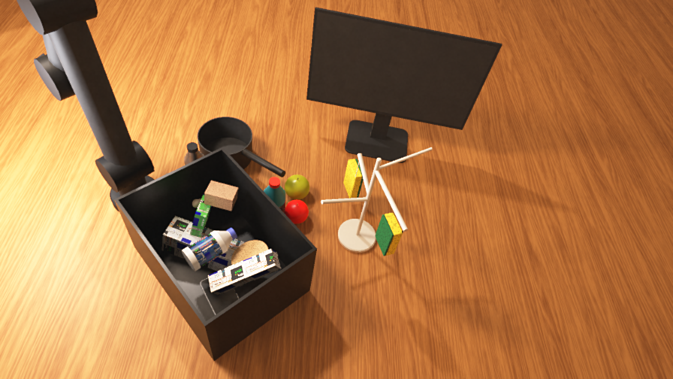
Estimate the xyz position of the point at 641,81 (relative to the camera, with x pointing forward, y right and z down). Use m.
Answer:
(2.092, 1.409, -0.497)

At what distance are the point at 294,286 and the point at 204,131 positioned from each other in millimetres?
632

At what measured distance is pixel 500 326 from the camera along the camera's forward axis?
1.24 metres

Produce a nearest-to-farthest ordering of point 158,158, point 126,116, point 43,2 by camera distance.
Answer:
point 43,2 → point 158,158 → point 126,116

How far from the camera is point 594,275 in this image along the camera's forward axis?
1386mm

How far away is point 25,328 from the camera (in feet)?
3.56

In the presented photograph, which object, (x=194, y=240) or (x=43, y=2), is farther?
(x=194, y=240)

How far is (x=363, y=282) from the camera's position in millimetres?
1275

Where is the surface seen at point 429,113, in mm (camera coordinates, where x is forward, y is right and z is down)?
(1491, 305, -251)

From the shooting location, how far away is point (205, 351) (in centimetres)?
110.5

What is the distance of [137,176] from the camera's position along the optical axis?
1229 mm

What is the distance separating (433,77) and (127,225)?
0.96 m

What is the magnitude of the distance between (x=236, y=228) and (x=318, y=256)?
0.25 meters

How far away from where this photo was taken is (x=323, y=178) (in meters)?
1.49

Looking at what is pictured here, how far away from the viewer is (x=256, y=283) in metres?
1.23

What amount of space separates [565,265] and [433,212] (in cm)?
43.0

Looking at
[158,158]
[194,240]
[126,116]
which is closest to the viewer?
[194,240]

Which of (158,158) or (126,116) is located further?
(126,116)

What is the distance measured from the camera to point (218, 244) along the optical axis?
1127 mm

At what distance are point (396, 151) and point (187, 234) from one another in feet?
2.54

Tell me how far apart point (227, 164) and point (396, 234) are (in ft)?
1.67

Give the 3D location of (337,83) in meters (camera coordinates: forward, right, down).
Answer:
(1.454, 0.004, -0.339)
